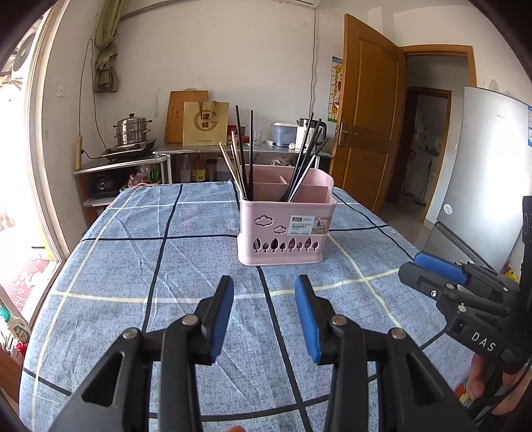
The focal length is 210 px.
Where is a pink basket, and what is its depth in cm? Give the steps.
Location: (278, 233)
Edge pixels: (240, 214), (330, 220)
Span in pixels = √((330 − 240)² + (220 − 214)²) = 90 px
Physical span ≈ 13.8 cm
Depth = focal length × physical span ÷ span in pixels = 210 × 13.8 ÷ 90 = 32.2 cm
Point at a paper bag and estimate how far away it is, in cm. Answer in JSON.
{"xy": [203, 119], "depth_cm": 119.3}
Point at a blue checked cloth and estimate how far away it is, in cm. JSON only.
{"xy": [159, 249], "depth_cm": 32.9}
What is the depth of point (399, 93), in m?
1.24
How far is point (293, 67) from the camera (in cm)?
132.6
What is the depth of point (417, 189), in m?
2.99
